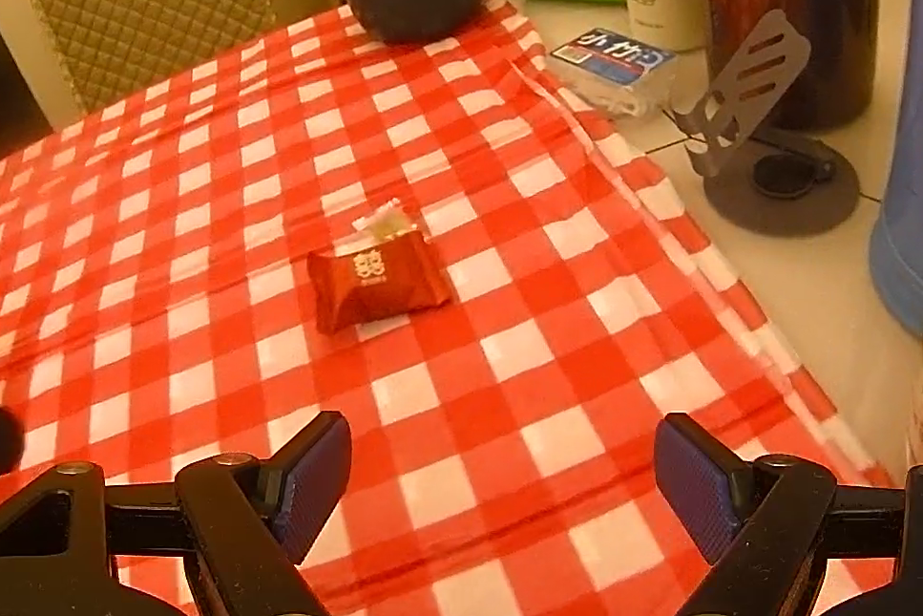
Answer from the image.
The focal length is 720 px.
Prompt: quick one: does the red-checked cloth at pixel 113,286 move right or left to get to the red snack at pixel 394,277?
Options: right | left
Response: right

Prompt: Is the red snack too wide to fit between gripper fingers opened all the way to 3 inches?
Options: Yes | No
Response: No

